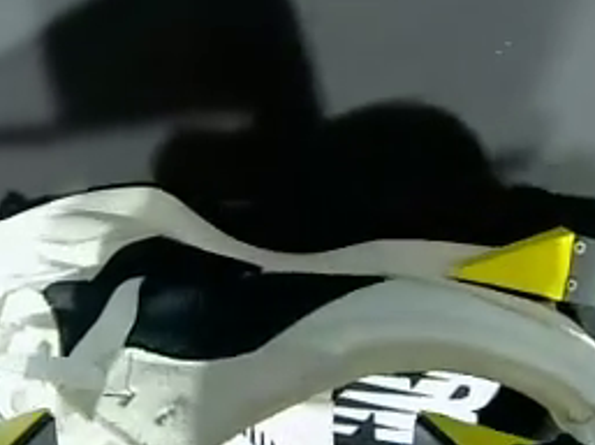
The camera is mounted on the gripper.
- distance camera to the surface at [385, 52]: 176mm
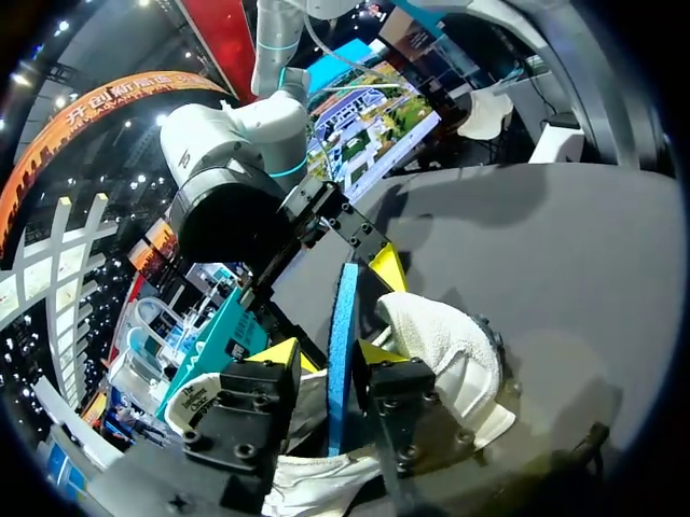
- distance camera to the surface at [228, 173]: 129mm
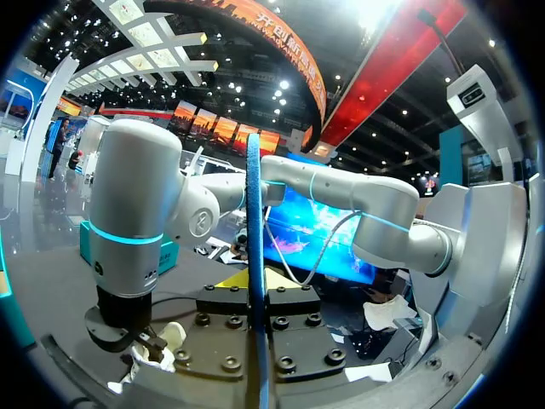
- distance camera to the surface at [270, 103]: 5594mm
